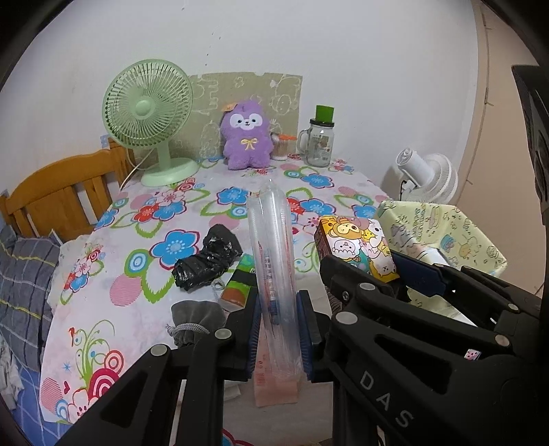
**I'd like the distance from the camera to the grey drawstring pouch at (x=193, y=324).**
17.5 cm

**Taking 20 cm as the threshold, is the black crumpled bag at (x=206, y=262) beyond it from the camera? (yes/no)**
Yes

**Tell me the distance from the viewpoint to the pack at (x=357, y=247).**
13.2 cm

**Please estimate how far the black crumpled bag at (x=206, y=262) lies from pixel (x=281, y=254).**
18.0 cm

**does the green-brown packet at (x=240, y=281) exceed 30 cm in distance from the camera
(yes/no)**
No

